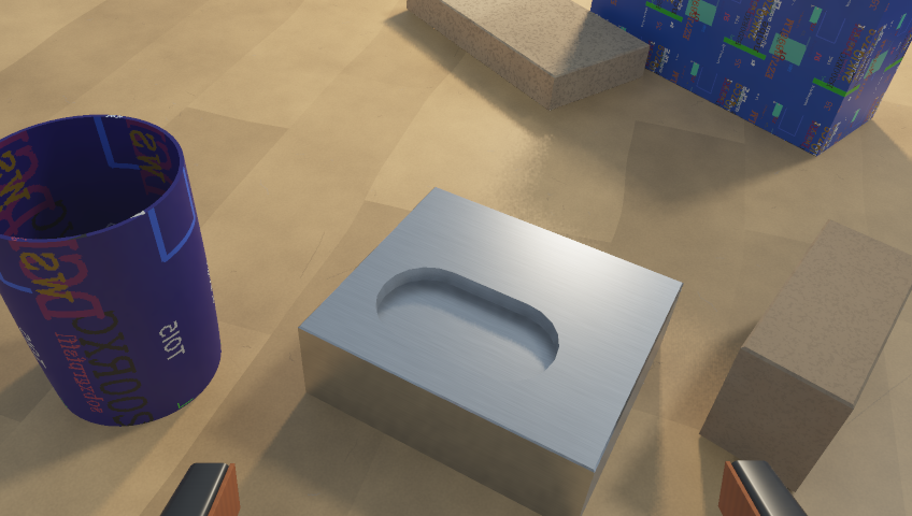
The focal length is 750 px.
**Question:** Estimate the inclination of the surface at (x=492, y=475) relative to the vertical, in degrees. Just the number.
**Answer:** 0

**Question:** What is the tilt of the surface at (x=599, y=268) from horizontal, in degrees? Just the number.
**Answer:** 0

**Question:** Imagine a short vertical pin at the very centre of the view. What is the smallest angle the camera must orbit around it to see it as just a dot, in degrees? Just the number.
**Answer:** 47

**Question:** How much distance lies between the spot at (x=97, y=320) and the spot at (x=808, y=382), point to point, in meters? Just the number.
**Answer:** 0.198

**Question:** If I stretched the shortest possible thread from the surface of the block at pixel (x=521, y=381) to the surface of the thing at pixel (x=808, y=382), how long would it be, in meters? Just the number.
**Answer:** 0.023

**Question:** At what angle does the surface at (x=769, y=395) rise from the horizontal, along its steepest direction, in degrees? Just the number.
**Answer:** 90

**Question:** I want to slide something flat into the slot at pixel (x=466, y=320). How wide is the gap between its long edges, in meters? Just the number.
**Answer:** 0.034

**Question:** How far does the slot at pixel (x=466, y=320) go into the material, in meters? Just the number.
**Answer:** 0.006

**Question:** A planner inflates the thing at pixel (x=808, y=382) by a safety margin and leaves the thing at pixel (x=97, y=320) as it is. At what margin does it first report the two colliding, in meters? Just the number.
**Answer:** 0.163

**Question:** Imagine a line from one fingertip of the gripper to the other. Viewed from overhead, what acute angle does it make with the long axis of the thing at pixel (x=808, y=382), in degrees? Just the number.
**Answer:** 51

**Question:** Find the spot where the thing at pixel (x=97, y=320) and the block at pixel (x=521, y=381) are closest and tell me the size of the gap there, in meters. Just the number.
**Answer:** 0.031

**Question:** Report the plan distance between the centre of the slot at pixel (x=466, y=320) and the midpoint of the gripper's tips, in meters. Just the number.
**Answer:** 0.076

